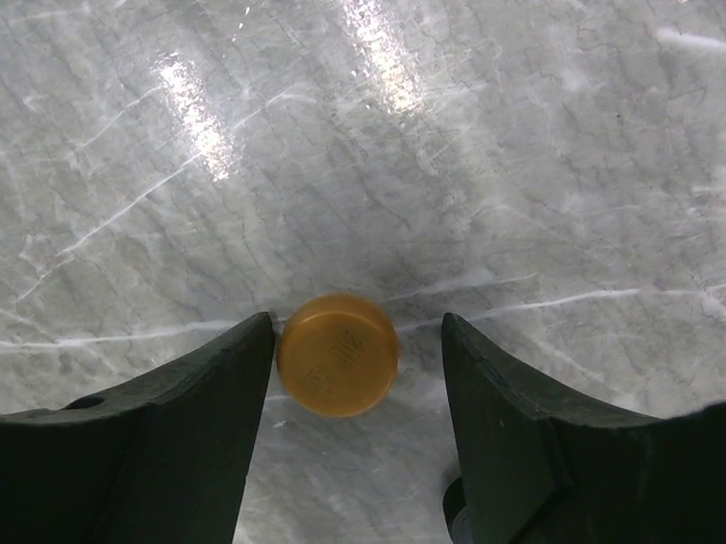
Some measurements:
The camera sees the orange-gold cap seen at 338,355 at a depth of 142 mm.
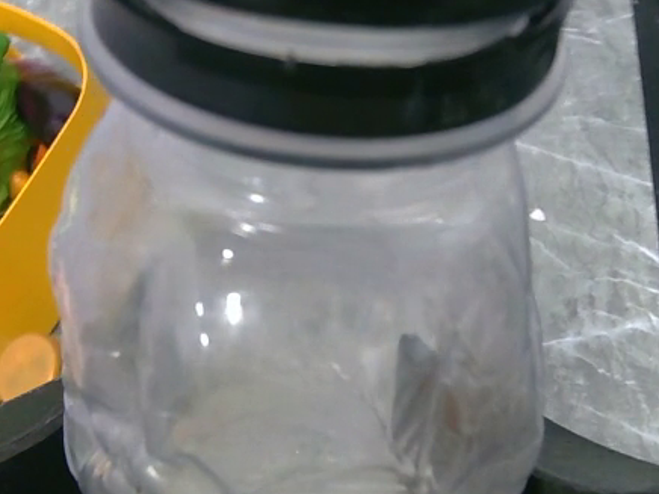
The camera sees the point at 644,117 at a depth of 415 mm.
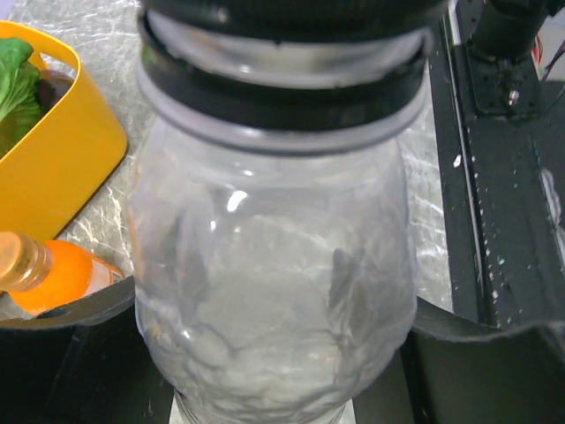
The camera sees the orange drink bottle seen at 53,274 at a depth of 267 mm.
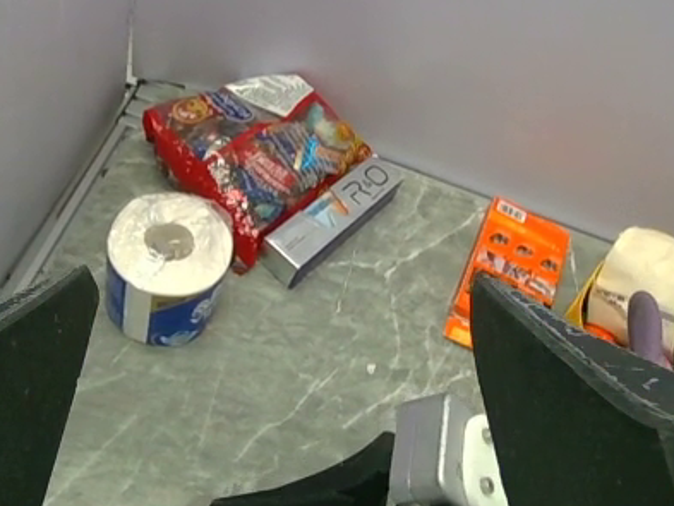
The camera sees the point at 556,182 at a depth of 819 mm.
